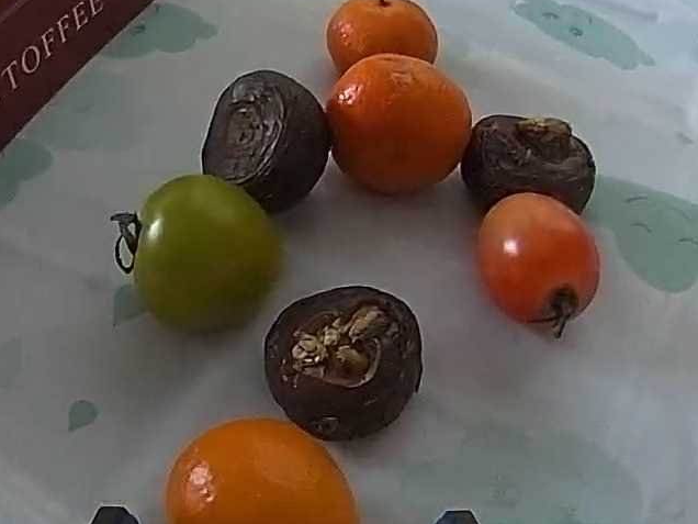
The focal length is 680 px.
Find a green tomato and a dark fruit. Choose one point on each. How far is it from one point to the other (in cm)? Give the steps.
Green tomato: at (209, 255), depth ≈ 14.8 cm
Dark fruit: at (342, 354), depth ≈ 14.1 cm
Offset in the image plane ≈ 3.6 cm
Depth offset = 14.8 − 14.1 = 0.7 cm
Straight-line distance = √(offset in the image plane² + depth offset²) = √(3.6² + 0.7²) = 3.7 cm
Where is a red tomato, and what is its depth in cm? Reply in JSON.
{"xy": [538, 251], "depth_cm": 14.8}
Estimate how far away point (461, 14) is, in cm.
25.2
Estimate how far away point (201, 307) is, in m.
0.152
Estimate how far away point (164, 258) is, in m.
0.149
